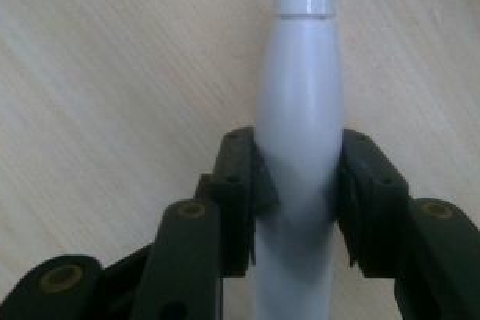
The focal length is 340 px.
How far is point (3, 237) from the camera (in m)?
0.14
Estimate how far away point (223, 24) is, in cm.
12.4
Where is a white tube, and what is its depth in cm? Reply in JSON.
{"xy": [300, 104], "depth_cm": 8.7}
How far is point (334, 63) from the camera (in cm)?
9.0
